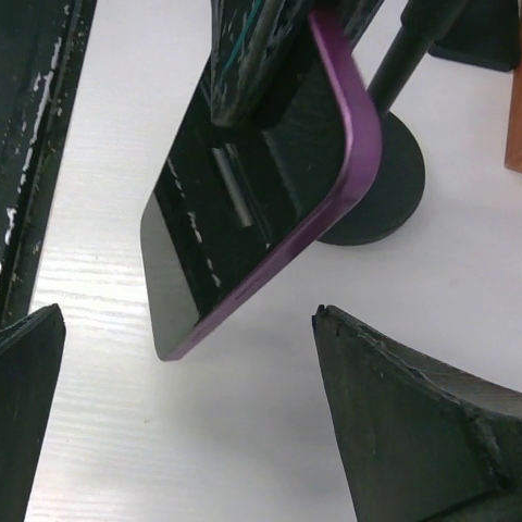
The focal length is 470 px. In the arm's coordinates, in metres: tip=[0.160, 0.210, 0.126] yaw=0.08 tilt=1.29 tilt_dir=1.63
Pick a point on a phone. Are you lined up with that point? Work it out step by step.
Phone: pixel (261, 182)
Going straight down, the gripper lands at: (186, 323)
Offset right in the image ≈ 0.014 m
Offset up in the image ≈ 0.018 m
Image right, in the arm's axes = (cos(yaw), sin(yaw)) = (cos(0.08), sin(0.08)) = (0.997, 0.080)
Image up, in the arm's axes = (-sin(yaw), cos(yaw)) = (-0.080, 0.997)
Move = offset right × image right + offset up × image up = 0.014 × (0.997, 0.080) + 0.018 × (-0.080, 0.997) = (0.013, 0.019) m
New position = tip + move = (0.160, 0.210) + (0.013, 0.019) = (0.173, 0.229) m
Length of the move = √(0.013² + 0.019²) = 0.023 m
Lined up (within 0.02 m)? 0.023 ≥ 0.02, so no
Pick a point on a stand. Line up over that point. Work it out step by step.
Stand: pixel (389, 203)
Going straight down, the gripper lands at: (186, 323)
Offset right in the image ≈ 0.133 m
Offset up in the image ≈ 0.105 m
Image right, in the arm's axes = (cos(yaw), sin(yaw)) = (cos(0.08), sin(0.08)) = (0.997, 0.080)
Image up, in the arm's axes = (-sin(yaw), cos(yaw)) = (-0.080, 0.997)
Move = offset right × image right + offset up × image up = 0.133 × (0.997, 0.080) + 0.105 × (-0.080, 0.997) = (0.124, 0.115) m
New position = tip + move = (0.160, 0.210) + (0.124, 0.115) = (0.284, 0.325) m
Length of the move = √(0.124² + 0.115²) = 0.169 m
Lined up to begin with (within 0.02 m)? 0.169 ≥ 0.02, so no
